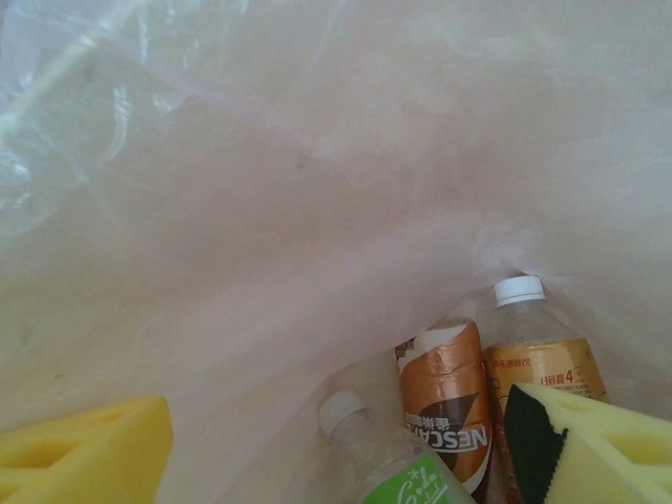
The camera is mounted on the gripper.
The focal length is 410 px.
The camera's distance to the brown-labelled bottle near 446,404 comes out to 25.2 centimetres.
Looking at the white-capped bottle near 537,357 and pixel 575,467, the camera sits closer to pixel 575,467.
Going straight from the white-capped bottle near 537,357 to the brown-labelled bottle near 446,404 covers 6.0 centimetres.
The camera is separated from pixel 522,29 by 31.8 centimetres.
